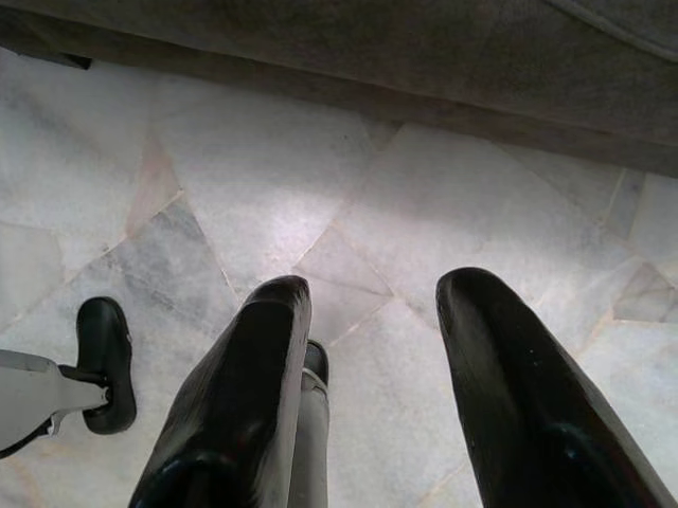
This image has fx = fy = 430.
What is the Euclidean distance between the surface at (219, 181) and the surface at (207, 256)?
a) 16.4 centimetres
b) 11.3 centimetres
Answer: b
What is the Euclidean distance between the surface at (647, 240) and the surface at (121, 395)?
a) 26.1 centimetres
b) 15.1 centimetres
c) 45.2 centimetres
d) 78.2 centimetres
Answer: d
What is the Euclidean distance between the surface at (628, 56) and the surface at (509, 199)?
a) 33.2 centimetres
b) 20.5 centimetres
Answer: a
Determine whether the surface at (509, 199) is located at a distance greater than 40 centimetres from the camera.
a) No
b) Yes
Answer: b
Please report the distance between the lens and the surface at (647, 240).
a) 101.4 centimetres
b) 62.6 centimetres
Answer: b
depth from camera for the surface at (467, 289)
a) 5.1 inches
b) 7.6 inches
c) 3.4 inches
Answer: c
